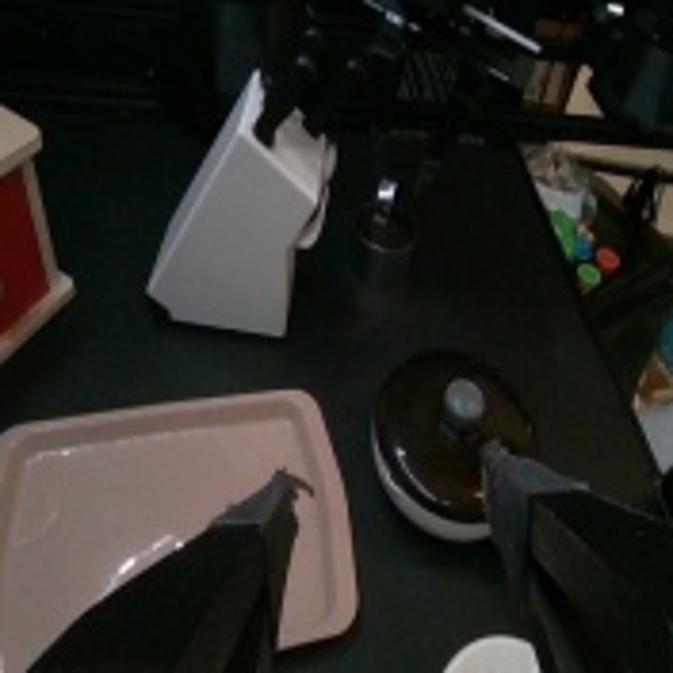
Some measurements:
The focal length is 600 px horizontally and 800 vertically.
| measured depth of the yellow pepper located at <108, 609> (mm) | not in this picture |
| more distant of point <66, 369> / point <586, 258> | point <586, 258> |
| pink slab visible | YES |
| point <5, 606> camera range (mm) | 355 |
